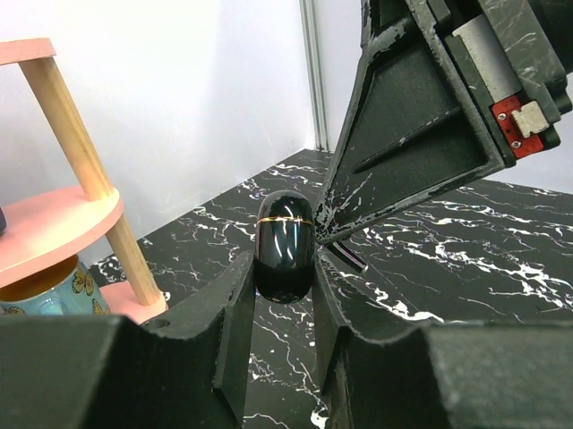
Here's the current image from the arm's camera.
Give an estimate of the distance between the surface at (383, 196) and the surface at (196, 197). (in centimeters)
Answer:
Close to 68.2 centimeters.
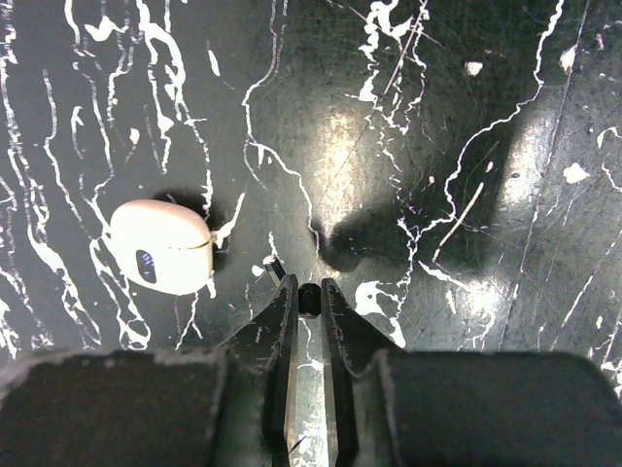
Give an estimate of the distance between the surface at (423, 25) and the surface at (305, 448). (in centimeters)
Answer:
Close to 22.0 centimeters.
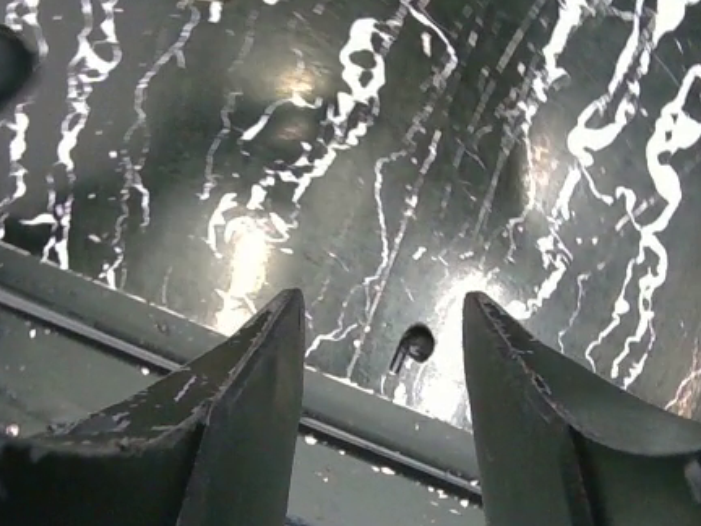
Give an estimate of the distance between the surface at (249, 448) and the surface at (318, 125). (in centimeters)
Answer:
Close to 27.9 centimeters.
